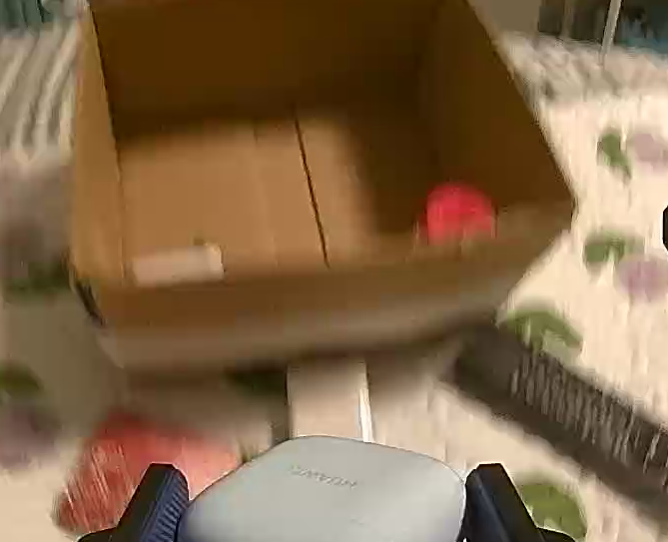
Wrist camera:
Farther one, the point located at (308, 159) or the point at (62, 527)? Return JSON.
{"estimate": "point located at (308, 159)"}
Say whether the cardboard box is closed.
No, it's open
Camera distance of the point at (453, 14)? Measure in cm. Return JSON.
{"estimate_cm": 34.7}
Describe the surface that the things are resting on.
Pale fabric with a leafy print
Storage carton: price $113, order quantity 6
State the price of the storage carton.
$113
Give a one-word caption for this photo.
Unboxed
